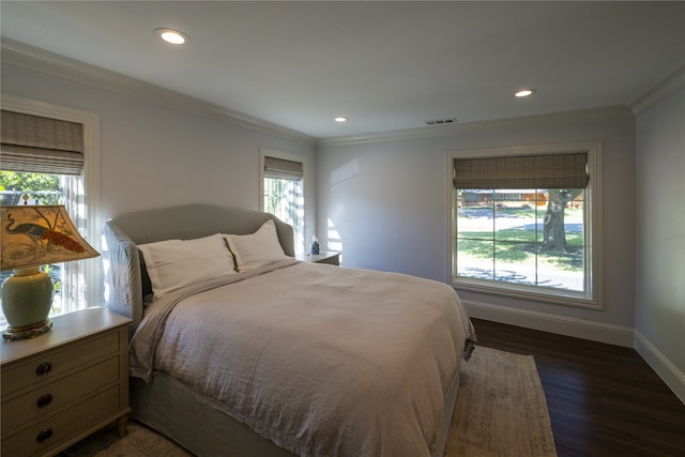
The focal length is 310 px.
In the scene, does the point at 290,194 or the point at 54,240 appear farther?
the point at 290,194

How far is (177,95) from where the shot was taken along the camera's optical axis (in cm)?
278

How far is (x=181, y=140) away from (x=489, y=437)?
11.0 feet

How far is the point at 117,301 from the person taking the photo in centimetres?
212

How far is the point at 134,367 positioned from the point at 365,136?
11.8 ft

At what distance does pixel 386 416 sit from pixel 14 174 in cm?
267

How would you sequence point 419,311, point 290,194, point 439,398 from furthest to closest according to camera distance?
point 290,194, point 419,311, point 439,398

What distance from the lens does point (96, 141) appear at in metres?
2.34

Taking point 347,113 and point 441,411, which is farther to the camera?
point 347,113

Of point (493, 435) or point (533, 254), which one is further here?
point (533, 254)

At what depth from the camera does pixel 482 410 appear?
218 centimetres

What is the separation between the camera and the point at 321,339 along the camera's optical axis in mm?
1452

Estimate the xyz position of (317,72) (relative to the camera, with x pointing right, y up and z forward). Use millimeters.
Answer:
(-188, 1167, 2346)

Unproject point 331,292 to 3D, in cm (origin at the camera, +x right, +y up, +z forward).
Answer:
(-8, -44, 217)

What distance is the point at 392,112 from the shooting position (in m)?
3.35

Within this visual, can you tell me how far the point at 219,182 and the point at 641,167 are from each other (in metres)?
4.14

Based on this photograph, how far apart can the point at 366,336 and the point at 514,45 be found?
1.96 meters

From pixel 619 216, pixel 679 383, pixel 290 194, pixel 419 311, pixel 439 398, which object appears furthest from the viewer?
pixel 290 194

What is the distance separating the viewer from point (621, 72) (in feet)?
7.67

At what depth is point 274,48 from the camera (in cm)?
199

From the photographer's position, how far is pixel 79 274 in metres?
2.30

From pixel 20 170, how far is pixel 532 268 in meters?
4.71

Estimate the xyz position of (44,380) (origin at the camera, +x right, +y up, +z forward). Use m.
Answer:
(-1.50, -0.76, 1.58)
